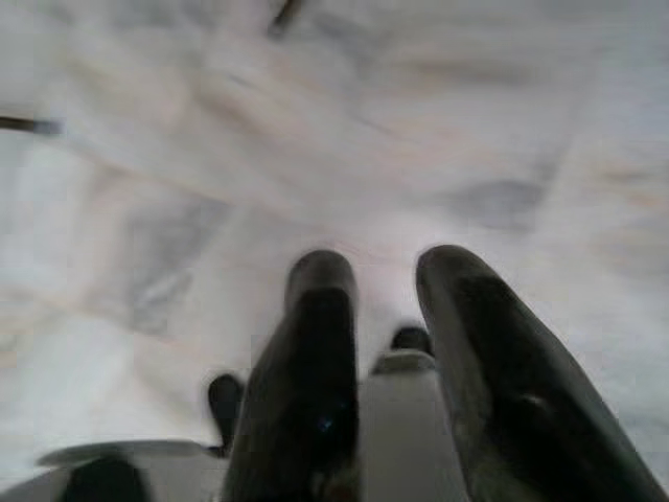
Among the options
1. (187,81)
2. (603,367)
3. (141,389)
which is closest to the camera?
(603,367)

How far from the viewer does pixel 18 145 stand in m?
0.812

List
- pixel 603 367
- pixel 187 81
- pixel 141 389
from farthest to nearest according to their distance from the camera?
pixel 187 81
pixel 141 389
pixel 603 367

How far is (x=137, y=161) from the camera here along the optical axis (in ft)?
2.528

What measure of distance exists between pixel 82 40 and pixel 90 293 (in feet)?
1.652

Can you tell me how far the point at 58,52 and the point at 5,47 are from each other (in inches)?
4.39

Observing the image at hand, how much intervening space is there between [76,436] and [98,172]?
46.0 cm

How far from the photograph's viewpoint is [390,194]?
653mm

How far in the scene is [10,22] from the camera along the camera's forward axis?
84.2cm

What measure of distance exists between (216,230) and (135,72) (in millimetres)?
381

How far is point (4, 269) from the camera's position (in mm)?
764

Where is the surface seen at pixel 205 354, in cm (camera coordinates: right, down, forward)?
(-20.5, 16.8, 66.3)

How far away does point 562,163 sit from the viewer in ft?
2.081

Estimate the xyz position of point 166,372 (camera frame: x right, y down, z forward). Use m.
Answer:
(-0.269, 0.201, 0.670)

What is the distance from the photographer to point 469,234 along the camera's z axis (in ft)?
2.061

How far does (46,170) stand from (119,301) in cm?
31.8

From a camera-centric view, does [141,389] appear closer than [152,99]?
Yes

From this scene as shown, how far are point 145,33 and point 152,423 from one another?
2.332 feet

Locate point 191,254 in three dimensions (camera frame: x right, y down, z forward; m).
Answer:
(-0.235, 0.013, 0.689)

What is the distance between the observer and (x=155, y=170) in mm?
757

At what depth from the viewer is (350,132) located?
690mm

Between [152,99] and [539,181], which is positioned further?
[152,99]
